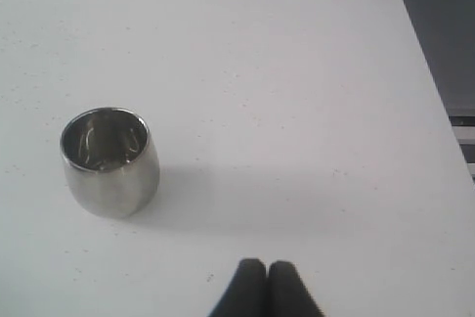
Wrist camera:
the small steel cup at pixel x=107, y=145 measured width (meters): 0.070
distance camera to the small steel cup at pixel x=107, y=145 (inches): 16.4
